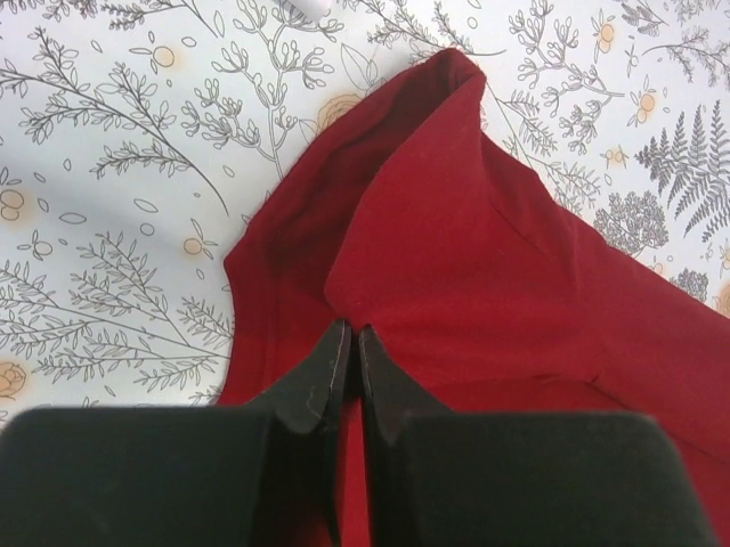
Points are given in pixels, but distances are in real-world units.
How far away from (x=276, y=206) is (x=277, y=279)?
38mm

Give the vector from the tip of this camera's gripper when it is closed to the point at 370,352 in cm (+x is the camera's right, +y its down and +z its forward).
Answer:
(0.5, 0.1, -3.8)

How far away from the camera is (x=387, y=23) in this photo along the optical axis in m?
0.24

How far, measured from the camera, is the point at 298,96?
0.752 ft

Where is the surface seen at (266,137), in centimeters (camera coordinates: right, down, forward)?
(-4.6, -7.1, 22.7)

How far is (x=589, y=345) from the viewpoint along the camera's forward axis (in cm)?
28.6

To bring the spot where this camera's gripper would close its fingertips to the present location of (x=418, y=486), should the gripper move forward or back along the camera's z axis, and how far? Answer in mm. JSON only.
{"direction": "back", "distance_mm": 117}

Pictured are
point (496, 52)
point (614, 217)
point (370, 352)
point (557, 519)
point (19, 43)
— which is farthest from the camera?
point (614, 217)

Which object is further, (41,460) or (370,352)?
(370,352)

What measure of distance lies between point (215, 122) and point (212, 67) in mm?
25

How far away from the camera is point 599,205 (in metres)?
0.31

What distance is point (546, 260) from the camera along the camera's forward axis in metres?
0.28

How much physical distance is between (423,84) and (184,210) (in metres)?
0.14

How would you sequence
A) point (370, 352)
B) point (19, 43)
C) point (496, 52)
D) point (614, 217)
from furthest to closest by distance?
point (614, 217) > point (496, 52) > point (19, 43) > point (370, 352)

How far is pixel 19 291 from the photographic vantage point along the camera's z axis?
0.663 ft

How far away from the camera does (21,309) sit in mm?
203

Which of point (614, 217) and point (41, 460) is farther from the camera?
point (614, 217)

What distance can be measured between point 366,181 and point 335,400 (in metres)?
0.17

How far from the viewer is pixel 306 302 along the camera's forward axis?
0.772ft

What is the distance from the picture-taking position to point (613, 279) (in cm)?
30.2

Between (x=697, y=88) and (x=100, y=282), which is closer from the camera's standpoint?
(x=100, y=282)

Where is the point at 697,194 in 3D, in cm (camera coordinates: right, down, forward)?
(26.0, -6.4, 33.7)

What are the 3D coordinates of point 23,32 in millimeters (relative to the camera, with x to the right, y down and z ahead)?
(-141, -104, 188)

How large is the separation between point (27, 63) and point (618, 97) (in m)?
0.34

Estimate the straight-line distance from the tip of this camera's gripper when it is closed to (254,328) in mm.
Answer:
103

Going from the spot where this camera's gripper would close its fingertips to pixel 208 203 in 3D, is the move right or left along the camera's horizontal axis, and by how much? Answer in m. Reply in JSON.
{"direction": "left", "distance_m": 0.072}

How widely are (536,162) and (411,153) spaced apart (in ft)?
0.40
